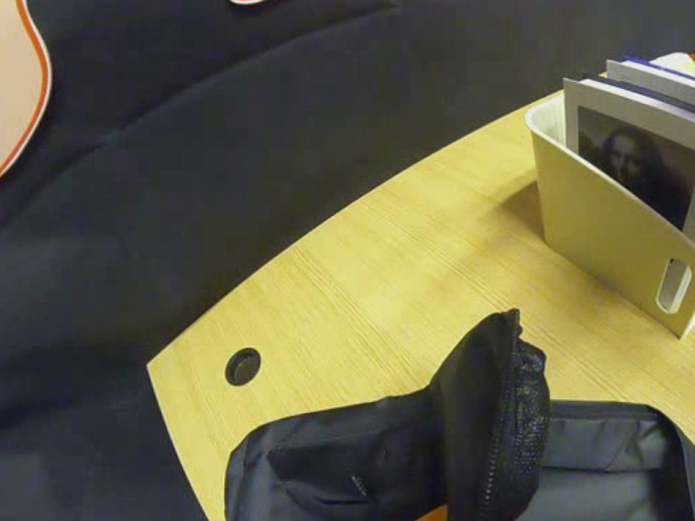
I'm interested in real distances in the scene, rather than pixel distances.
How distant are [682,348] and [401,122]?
1.708ft

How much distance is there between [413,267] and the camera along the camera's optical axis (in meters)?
0.573

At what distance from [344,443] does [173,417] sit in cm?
31.9

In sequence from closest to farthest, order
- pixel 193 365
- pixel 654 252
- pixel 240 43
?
pixel 654 252, pixel 240 43, pixel 193 365

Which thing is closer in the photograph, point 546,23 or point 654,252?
point 654,252

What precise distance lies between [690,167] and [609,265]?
0.181 meters

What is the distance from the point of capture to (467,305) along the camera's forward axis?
1.633ft

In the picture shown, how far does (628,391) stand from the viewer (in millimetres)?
346

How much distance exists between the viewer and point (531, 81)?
2.256ft

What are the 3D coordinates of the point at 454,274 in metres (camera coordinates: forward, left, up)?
(0.539, -0.134, -0.018)

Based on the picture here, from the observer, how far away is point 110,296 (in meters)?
0.549

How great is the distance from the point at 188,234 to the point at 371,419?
371mm

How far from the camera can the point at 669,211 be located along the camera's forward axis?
0.320 m

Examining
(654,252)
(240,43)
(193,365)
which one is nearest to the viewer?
(654,252)

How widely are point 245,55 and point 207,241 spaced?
0.285 metres

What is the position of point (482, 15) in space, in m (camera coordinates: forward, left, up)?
(0.562, -0.168, 0.444)

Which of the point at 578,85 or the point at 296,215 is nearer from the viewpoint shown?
the point at 578,85

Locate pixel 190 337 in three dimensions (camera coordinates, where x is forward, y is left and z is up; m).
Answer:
(0.654, 0.252, -0.123)

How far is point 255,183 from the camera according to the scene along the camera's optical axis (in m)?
0.584

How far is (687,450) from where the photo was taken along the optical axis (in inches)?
9.29

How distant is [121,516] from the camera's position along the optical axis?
61.6cm

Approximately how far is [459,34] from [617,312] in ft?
1.671

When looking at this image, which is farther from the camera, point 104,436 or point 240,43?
point 104,436
